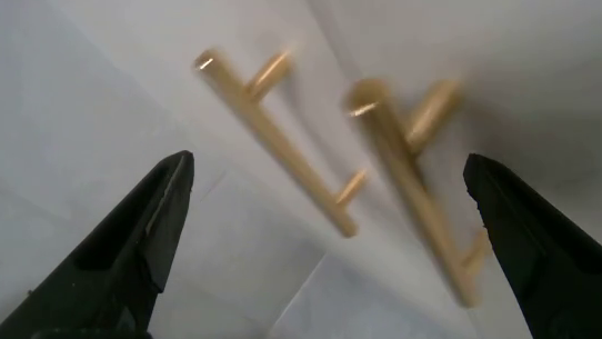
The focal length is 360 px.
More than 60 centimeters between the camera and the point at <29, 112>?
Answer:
No.
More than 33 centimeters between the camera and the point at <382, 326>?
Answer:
Yes.
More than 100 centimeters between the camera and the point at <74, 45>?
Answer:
No.
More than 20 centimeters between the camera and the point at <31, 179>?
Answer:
Yes.
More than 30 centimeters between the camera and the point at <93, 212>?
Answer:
Yes.
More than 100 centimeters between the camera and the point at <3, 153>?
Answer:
No.
